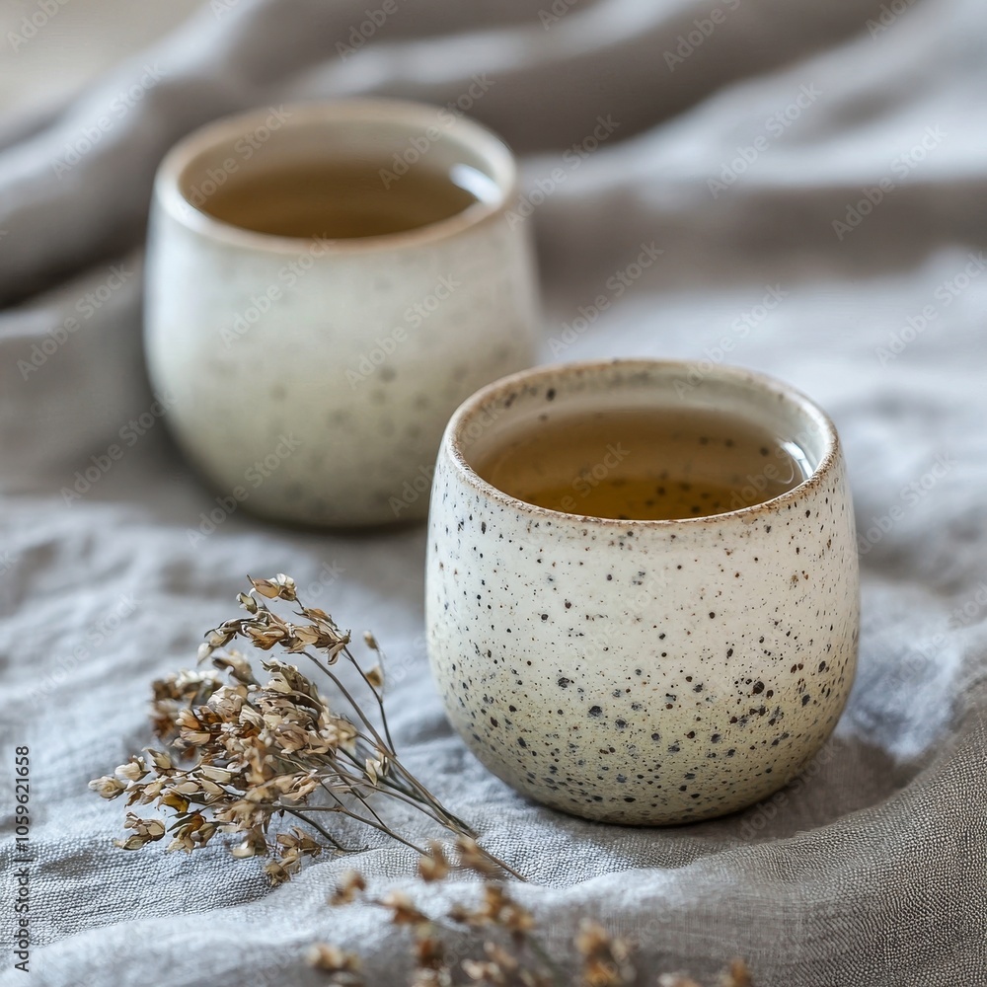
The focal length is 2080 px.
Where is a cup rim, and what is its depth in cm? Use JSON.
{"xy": [638, 363], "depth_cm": 42.4}
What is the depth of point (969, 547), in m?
0.474
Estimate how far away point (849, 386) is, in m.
0.532
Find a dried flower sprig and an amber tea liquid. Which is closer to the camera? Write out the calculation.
Dried flower sprig: at (275, 749), depth ≈ 38.6 cm
Amber tea liquid: at (645, 464), depth ≈ 42.9 cm
Depths: 38.6 < 42.9
Closer: dried flower sprig
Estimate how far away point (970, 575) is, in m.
0.466
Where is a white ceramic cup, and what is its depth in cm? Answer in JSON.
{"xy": [644, 609], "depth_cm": 36.9}
